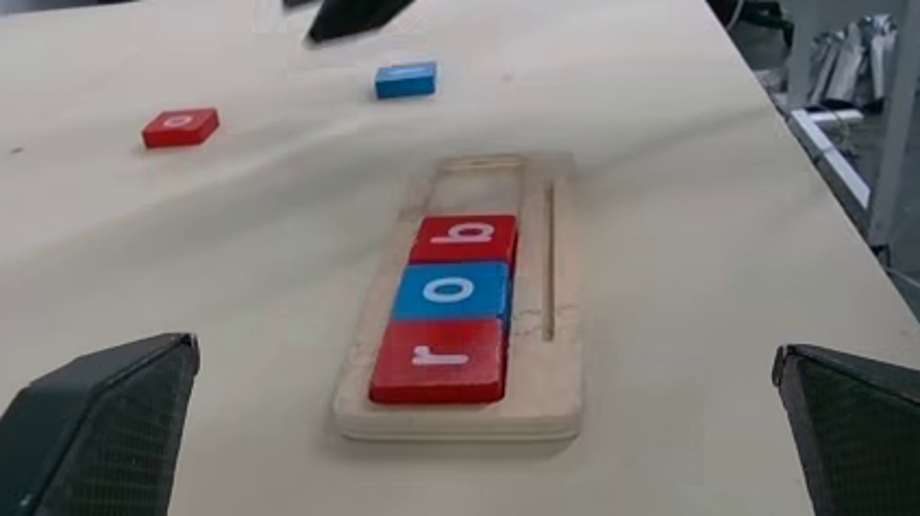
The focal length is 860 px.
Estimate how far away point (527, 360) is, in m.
0.20
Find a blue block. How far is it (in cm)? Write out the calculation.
Location: (405, 79)
Edges: (374, 83), (437, 78)
Span in the image = √((437 - 374)² + (83 - 78)²) = 63 px
Physical span ≈ 3.0 cm
Depth = focal length · physical span / span in the image = 860 · 3.0 / 63 = 41.0 cm
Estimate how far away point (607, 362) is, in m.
0.21
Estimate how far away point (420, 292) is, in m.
0.23
